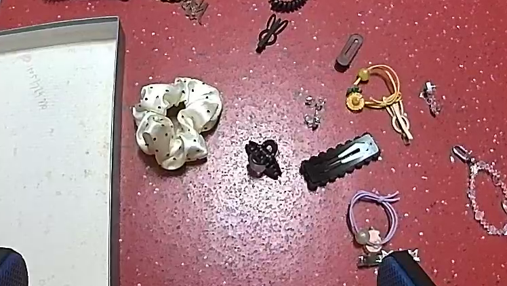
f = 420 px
<question>A puck slides from the white dotted scrunchie horizontally toward the left border of the image. Will it go over the image's central vertical line?</question>
<answer>No.</answer>
<question>Starting from the middle of the photo, should the arm slide left or right to avoid the white dotted scrunchie?</question>
<answer>Right.</answer>
